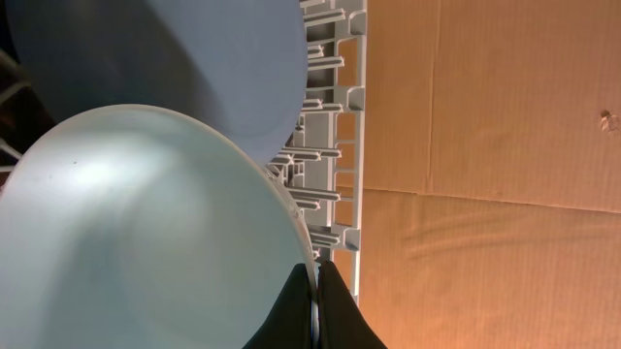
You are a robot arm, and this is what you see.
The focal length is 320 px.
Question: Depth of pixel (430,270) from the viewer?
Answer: 50 cm

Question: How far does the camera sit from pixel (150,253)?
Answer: 14 cm

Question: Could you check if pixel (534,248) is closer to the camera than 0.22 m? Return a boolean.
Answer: False

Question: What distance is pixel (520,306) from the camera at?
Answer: 44 cm

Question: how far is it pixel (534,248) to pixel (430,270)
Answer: 15 cm

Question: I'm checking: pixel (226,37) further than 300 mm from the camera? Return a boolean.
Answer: False

